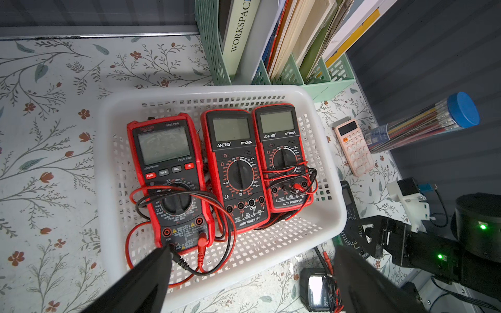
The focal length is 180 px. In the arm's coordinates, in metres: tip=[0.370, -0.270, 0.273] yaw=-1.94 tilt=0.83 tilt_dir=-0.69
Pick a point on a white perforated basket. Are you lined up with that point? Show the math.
White perforated basket: pixel (108, 162)
Going straight down, the gripper lands at: (212, 232)
Offset right in the image ≈ -0.132 m
Offset up in the image ≈ 0.079 m
Image right, in the arm's axes = (cos(yaw), sin(yaw)) = (cos(-1.94), sin(-1.94)) = (-0.361, -0.933)
Image up, in the arm's axes = (-sin(yaw), cos(yaw)) = (0.933, -0.361)
Move = offset right * image right + offset up * image up = -0.132 * (-0.361, -0.933) + 0.079 * (0.933, -0.361) = (0.121, 0.095) m
New position = tip + move = (0.370, -0.270) + (0.121, 0.095) = (0.491, -0.175) m
Distance to move = sqrt(0.121^2 + 0.095^2) = 0.154 m
Lined up (within 0.02 m)? 0.154 >= 0.02, so no
